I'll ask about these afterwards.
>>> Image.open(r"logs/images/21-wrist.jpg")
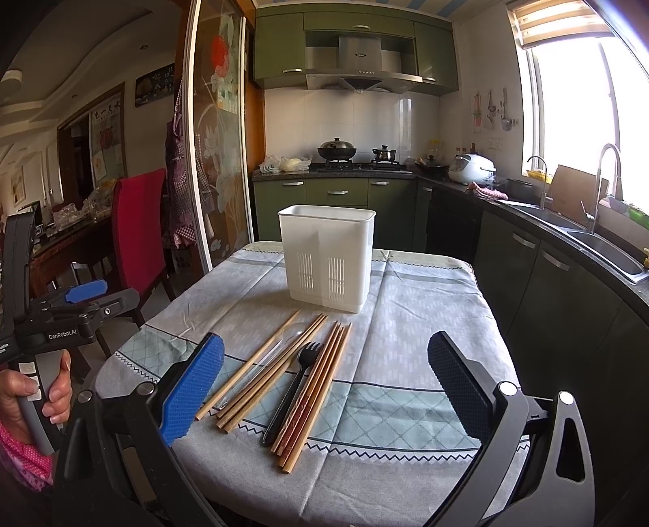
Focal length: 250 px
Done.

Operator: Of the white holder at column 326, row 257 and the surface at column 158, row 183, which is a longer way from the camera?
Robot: Of the white holder at column 326, row 257 and the surface at column 158, row 183, the one farther from the camera is the surface at column 158, row 183.
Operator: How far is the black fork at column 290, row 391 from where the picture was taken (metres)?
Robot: The camera is separated from the black fork at column 290, row 391 by 0.272 meters.
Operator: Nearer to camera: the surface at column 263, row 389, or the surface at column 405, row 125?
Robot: In the depth comparison of the surface at column 263, row 389 and the surface at column 405, row 125, the closer one is the surface at column 263, row 389.
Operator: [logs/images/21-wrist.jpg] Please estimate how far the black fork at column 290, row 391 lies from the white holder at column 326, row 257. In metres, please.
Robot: The estimated distance from the white holder at column 326, row 257 to the black fork at column 290, row 391 is 0.200 meters.
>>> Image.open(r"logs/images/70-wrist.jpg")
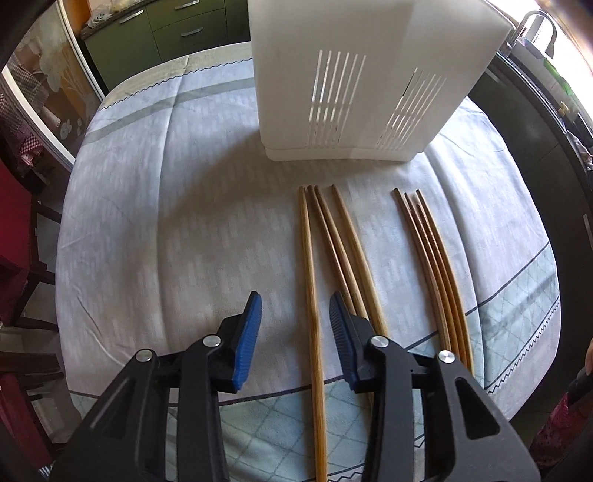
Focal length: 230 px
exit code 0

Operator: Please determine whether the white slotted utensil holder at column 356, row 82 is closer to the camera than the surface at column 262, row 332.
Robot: yep
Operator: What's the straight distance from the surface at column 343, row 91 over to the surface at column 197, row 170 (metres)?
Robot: The direct distance between the surface at column 343, row 91 and the surface at column 197, row 170 works out to 0.124 meters.
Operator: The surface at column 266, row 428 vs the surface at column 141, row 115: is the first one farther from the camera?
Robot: nope
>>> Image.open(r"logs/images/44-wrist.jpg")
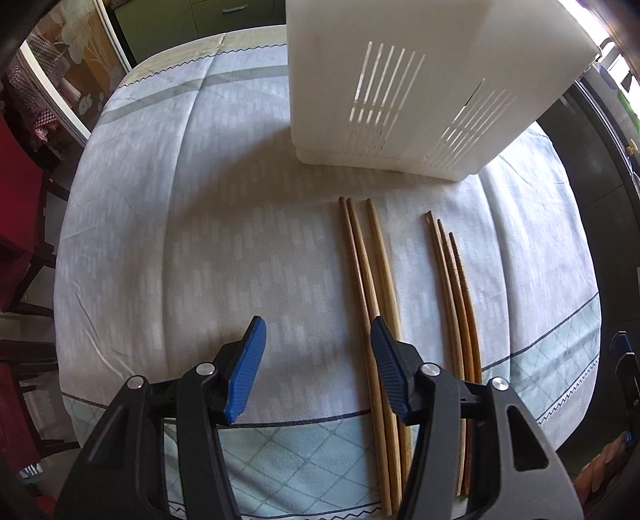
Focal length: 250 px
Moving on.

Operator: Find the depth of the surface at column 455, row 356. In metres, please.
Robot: The surface at column 455, row 356 lies at roughly 0.134 meters from the camera.
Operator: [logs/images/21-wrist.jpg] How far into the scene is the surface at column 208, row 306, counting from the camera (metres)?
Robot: The range from the camera to the surface at column 208, row 306 is 0.434 meters.
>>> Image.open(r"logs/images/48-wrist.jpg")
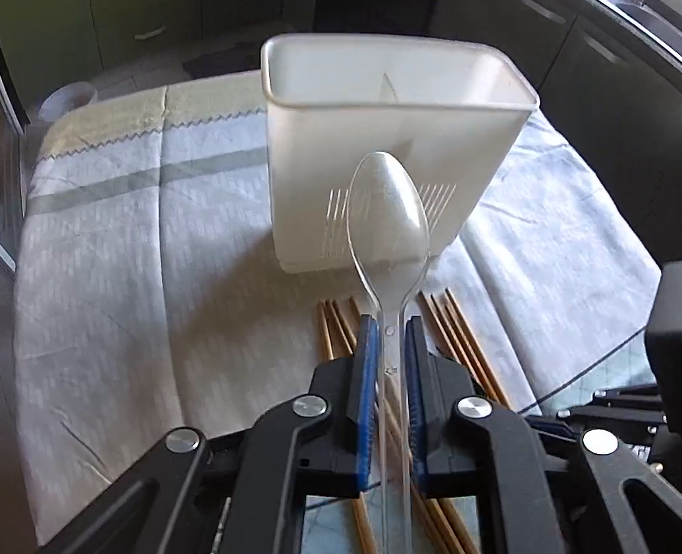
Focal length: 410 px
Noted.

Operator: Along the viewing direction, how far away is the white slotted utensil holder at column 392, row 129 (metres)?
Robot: The distance between the camera and the white slotted utensil holder at column 392, row 129 comes out to 0.182 meters.
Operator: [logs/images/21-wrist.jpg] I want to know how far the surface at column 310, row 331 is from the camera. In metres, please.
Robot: From the lens, the surface at column 310, row 331 is about 0.366 meters away.
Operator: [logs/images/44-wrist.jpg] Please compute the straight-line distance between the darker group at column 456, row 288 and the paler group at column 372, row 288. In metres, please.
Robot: The segment joining the darker group at column 456, row 288 and the paler group at column 372, row 288 has a length of 0.059 meters.
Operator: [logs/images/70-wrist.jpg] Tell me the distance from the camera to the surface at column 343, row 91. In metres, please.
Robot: The z-distance from the camera to the surface at column 343, row 91 is 0.105 meters.
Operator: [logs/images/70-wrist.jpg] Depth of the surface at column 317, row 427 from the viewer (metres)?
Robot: From the lens, the surface at column 317, row 427 is about 0.113 meters away.
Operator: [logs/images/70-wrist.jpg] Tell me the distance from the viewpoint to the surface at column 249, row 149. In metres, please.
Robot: In camera coordinates, the surface at column 249, row 149 has a depth of 0.173 meters.
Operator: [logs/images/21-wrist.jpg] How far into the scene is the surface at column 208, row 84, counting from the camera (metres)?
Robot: Relative to the camera, the surface at column 208, row 84 sits at a depth of 0.926 meters.
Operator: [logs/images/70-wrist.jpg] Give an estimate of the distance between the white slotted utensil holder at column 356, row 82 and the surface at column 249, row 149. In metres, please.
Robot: The white slotted utensil holder at column 356, row 82 and the surface at column 249, row 149 sit about 0.103 meters from each other.
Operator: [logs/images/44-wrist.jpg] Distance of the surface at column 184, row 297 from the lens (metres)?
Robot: From where the picture was taken, the surface at column 184, row 297 is about 0.133 meters away.
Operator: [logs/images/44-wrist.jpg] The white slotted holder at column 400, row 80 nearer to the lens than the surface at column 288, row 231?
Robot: yep
